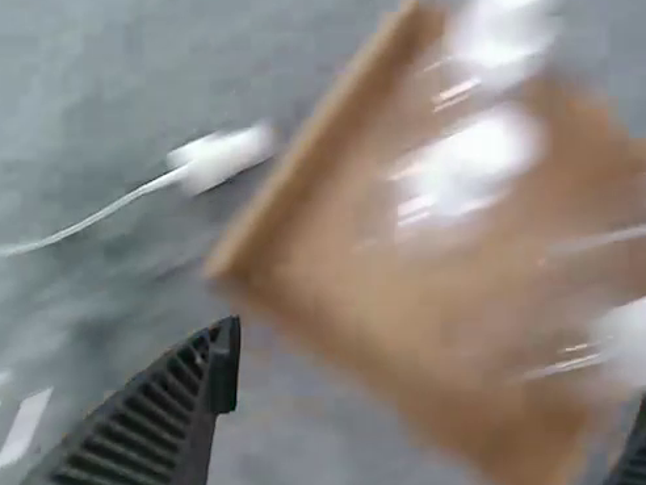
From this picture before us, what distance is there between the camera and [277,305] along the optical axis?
338mm

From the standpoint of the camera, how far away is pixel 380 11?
395 mm

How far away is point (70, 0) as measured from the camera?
368 mm

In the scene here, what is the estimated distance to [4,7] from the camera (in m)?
0.361

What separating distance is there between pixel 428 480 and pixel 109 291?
0.663ft

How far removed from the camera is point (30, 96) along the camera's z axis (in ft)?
1.140

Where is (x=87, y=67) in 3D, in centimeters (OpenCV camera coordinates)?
(-14.3, -10.6, 35.7)

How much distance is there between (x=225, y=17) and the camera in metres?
0.379

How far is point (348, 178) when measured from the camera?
1.181 ft

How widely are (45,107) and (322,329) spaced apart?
20.9cm

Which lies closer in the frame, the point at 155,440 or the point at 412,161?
the point at 155,440

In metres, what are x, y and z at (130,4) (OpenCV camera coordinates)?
(-0.122, -0.150, 0.373)

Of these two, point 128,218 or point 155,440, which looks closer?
point 155,440

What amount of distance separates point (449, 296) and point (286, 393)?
11.2 cm

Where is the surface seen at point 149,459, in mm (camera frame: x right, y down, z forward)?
(-28, 34, 93)

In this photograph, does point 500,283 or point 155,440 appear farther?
point 500,283

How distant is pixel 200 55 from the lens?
37.0cm

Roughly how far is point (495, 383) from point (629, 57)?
0.799 ft

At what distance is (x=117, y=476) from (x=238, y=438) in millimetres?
236

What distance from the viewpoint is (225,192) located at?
348 millimetres

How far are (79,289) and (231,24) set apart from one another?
0.190 m
